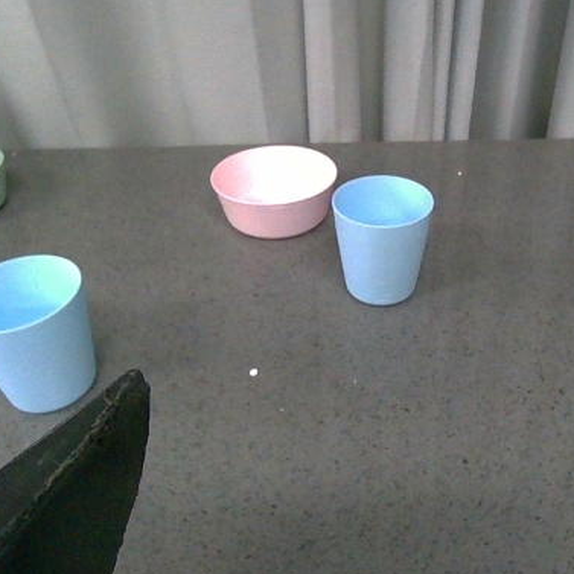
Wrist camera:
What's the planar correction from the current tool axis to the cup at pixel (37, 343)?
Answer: 7.6 in to the left / 6.2 in down
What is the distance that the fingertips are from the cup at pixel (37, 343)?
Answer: Approx. 12.7 in
